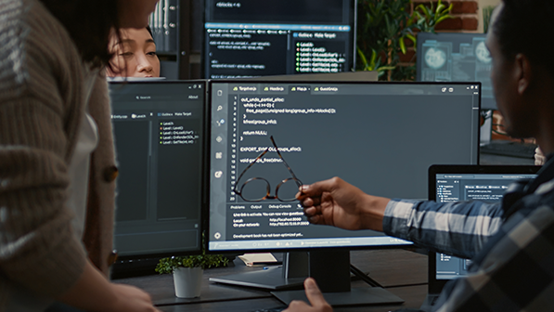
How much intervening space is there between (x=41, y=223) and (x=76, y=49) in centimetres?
21

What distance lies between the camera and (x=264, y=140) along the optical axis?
76.1 inches

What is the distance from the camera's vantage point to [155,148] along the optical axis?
1896mm

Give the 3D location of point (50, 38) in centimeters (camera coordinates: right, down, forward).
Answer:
(-25, -13, 116)

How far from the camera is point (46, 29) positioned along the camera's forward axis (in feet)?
3.81

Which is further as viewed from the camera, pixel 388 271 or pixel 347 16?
pixel 347 16

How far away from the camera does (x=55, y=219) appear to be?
3.75 ft

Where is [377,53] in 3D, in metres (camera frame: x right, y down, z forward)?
(0.47, -0.49, 4.93)

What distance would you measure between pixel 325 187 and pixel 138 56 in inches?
71.8

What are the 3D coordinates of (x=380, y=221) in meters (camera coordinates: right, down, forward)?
(0.18, 0.11, 1.81)

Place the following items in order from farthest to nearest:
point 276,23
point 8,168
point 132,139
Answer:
point 276,23, point 132,139, point 8,168

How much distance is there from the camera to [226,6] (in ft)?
14.6

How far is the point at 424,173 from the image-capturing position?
6.63 feet

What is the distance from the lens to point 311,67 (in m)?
4.50

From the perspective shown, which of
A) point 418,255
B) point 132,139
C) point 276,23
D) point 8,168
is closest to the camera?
point 8,168

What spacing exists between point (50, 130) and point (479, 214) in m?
0.77

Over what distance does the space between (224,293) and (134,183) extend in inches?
10.5

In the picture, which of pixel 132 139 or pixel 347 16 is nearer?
pixel 132 139

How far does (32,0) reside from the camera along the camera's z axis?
46.1 inches

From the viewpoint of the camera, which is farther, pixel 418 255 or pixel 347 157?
pixel 418 255

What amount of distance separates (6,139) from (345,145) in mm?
955

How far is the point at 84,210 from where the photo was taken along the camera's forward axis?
1415mm

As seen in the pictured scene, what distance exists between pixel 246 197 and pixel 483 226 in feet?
1.58
